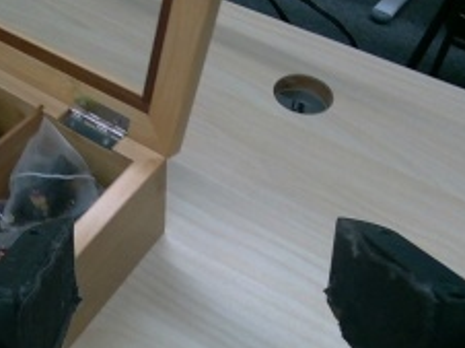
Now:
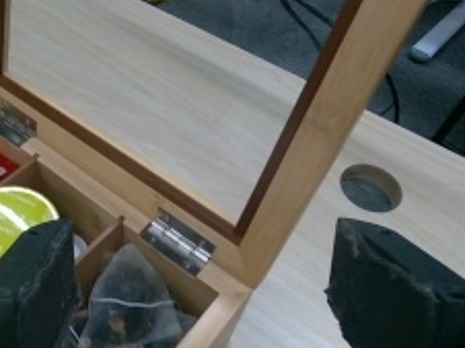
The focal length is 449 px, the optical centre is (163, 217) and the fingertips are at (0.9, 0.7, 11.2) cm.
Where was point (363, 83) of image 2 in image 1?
out of view
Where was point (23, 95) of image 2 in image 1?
out of view
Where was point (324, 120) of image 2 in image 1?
out of view
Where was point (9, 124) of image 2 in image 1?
out of view
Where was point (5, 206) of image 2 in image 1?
out of view
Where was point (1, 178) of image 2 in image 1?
out of view
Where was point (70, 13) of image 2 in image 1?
out of view
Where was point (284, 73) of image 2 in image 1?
out of view
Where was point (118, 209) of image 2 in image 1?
[38, 99]
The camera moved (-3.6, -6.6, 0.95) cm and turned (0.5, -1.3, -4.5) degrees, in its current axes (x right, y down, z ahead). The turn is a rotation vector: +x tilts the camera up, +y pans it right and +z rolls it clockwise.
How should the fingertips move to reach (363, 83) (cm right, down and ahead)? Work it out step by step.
Same point in image 1: out of view, so can't triangulate
Depth by eye ≈ 16.1 cm
Right of the camera = (x - centre x) · depth / focal length = (363 - 163) · 16.1 / 449 = 7.2 cm
Down from the camera = (y - centre y) · depth / focal length = (83 - 217) · 16.1 / 449 = -4.8 cm
From the fingertips = (right, down, depth) - fingertips = (7.2, -4.8, 16.1) - (0.9, 0.7, 11.2) = (6.3, -5.5, 4.9) cm
Would the fingertips close on that exact spot? no
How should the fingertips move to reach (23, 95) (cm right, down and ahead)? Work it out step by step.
Same point in image 1: out of view, so can't triangulate
Depth by eye ≈ 27.8 cm
Right of the camera = (x - centre x) · depth / focal length = (23 - 163) · 27.8 / 449 = -8.7 cm
Down from the camera = (y - centre y) · depth / focal length = (95 - 217) · 27.8 / 449 = -7.6 cm
From the fingertips = (right, down, depth) - fingertips = (-8.7, -7.6, 27.8) - (0.9, 0.7, 11.2) = (-9.6, -8.3, 16.6) cm
Would the fingertips close on that exact spot? no
